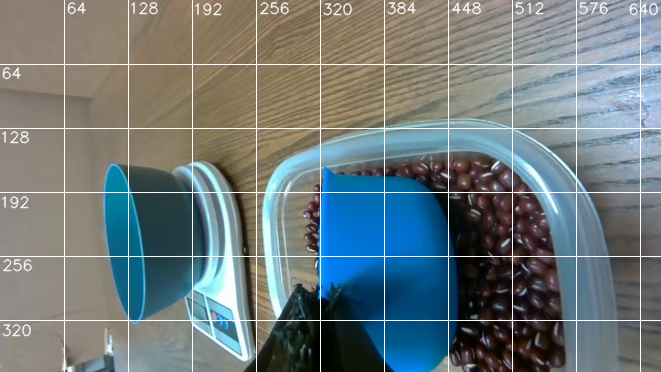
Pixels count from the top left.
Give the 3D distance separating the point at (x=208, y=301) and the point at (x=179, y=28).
37 cm
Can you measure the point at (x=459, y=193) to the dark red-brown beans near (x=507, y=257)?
3 cm
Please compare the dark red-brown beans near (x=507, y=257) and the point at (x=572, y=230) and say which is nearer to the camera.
The point at (x=572, y=230)
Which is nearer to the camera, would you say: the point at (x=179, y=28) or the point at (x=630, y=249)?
The point at (x=630, y=249)
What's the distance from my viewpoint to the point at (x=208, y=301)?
40 cm
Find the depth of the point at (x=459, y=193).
14 cm
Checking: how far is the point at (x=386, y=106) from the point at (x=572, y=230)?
15 cm
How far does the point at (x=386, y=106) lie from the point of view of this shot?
22 cm
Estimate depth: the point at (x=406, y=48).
21 cm
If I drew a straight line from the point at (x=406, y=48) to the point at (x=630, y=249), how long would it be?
15 cm
